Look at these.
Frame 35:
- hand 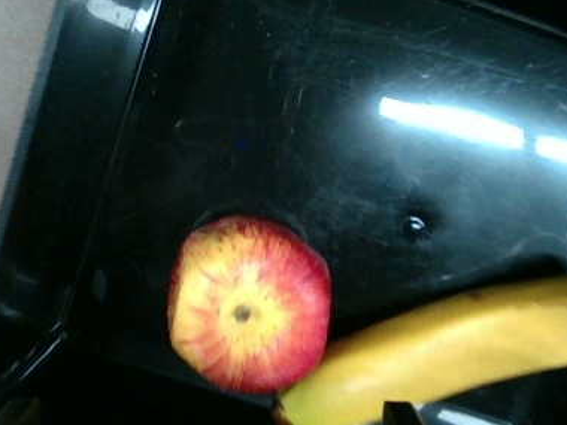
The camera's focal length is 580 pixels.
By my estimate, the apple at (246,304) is 21.7 cm from the camera.
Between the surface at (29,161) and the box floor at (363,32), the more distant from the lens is the box floor at (363,32).
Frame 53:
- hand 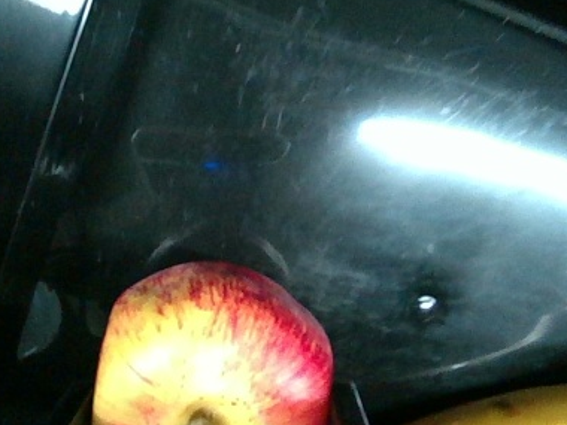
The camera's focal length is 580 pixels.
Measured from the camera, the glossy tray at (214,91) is 19.7 cm away.
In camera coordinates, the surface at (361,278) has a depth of 20.9 cm.
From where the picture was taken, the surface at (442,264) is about 21.2 cm away.
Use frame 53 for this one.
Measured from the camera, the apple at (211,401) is 13.7 cm away.
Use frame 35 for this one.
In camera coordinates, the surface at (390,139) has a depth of 27.9 cm.
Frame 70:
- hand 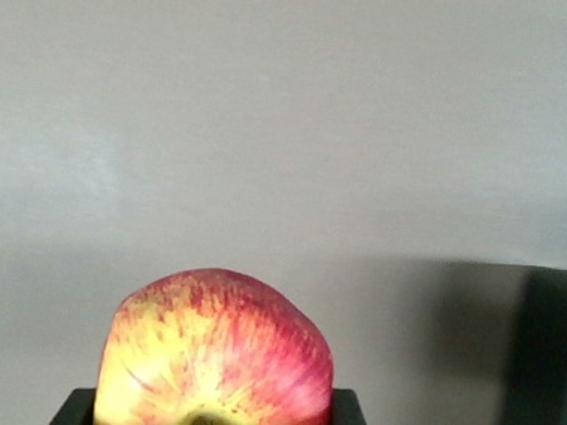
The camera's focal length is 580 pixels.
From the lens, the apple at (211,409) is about 13.5 cm away.
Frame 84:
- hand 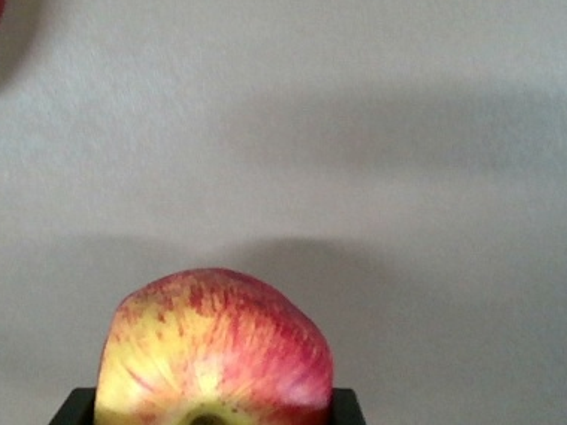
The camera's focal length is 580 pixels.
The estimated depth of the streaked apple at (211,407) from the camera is 13.5 cm.
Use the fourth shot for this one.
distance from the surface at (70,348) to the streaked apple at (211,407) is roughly 12.6 cm
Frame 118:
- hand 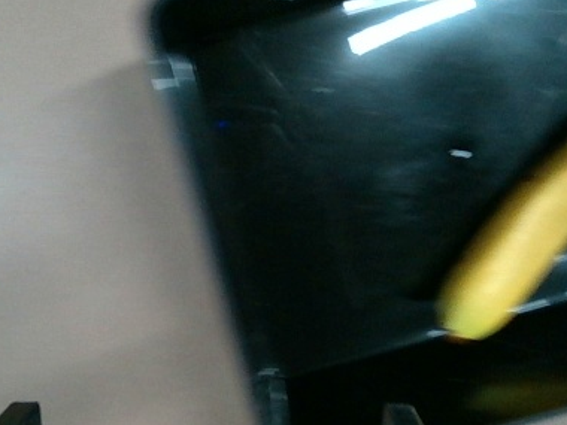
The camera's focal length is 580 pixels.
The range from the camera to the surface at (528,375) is 33.2 cm.
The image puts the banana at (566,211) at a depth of 34.1 cm.
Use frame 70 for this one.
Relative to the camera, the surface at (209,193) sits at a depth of 36.5 cm.
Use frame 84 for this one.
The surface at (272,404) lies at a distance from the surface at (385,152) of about 11.9 cm.
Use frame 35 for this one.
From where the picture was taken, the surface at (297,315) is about 21.9 cm away.
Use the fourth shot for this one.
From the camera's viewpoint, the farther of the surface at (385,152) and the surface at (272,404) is the surface at (385,152).
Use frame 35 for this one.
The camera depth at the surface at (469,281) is 29.1 cm.
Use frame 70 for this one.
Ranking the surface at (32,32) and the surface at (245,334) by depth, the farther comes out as the surface at (32,32).
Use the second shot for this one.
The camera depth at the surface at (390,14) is 20.0 cm.
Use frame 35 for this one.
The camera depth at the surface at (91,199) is 26.0 cm.
